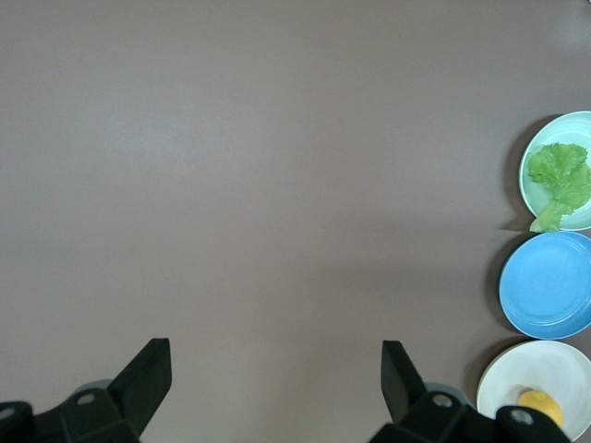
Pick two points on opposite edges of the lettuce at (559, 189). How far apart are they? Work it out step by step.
Actual size: about 13.1 cm
Edge pixels: (558, 143), (561, 219)
Size in pixels = sqrt((561 - 558)^2 + (219 - 143)^2) = 76 px
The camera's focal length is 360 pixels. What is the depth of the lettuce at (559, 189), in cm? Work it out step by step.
Distance = focal length * actual size / size in pixels = 360 * 13.1 / 76 = 62.1 cm
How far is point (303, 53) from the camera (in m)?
0.581
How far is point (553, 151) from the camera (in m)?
0.590
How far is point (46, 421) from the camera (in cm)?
10.2
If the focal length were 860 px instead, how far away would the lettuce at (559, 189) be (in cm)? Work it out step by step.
Distance = focal length * actual size / size in pixels = 860 * 13.1 / 76 = 148.2 cm
